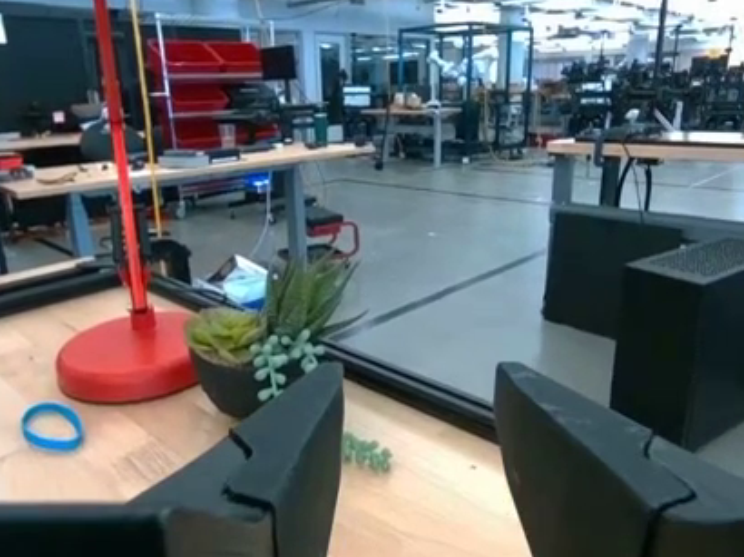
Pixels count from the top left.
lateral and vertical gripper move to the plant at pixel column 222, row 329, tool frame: Left: 114 mm, then down: 130 mm.
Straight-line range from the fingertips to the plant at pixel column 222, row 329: 348 mm.
